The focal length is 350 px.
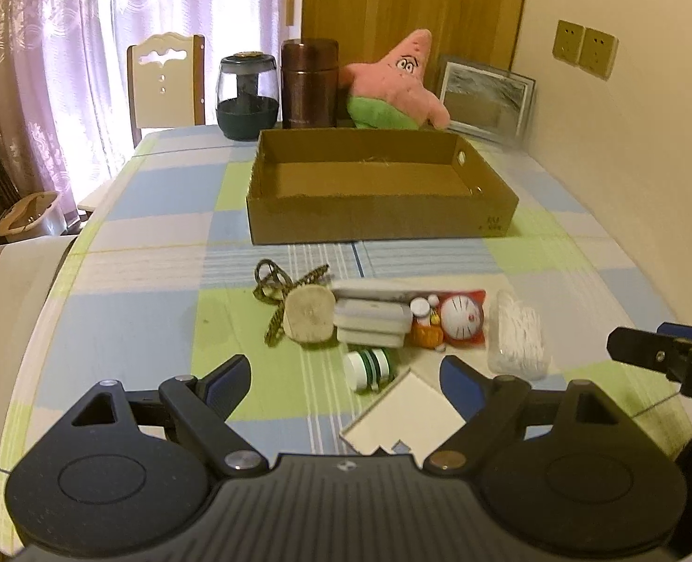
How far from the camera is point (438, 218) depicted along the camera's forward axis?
0.409 meters

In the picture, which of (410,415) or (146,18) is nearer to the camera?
(410,415)

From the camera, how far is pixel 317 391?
28.0 centimetres

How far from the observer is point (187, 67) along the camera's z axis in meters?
0.989

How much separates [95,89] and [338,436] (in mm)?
1731

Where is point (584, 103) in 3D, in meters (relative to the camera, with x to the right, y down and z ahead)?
(0.456, -0.337, 0.488)

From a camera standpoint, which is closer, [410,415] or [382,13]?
[410,415]

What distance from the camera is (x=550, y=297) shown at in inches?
14.65

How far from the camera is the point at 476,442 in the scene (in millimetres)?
66

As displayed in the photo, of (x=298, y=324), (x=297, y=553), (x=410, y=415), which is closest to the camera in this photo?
(x=297, y=553)

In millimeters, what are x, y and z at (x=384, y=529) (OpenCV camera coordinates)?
(6, 38, 44)

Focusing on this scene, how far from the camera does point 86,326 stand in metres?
0.292

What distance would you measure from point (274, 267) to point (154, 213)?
23.5 cm

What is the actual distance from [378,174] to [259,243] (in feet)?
0.798

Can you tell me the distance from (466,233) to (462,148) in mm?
197

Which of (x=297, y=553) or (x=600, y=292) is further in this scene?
(x=600, y=292)

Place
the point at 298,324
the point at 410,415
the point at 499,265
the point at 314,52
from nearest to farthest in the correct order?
the point at 410,415 → the point at 298,324 → the point at 499,265 → the point at 314,52

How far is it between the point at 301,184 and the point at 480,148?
410 millimetres

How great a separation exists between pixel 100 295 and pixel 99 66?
145.4cm

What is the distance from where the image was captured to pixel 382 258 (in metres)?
0.403

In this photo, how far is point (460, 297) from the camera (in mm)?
303

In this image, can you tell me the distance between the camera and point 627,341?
0.458 ft

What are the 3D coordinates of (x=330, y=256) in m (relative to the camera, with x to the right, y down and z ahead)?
(-0.018, -0.028, 0.401)
